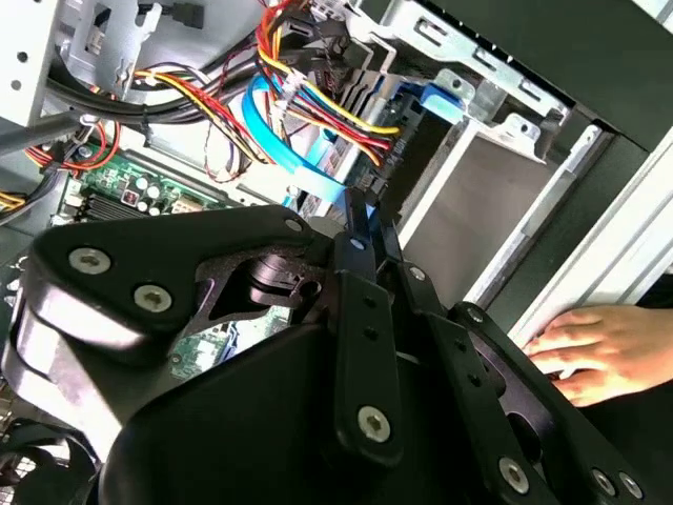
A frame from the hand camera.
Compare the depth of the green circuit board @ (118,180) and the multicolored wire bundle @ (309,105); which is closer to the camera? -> The multicolored wire bundle
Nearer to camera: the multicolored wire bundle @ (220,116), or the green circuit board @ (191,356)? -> The multicolored wire bundle
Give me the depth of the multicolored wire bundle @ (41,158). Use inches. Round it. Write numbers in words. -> Ten inches
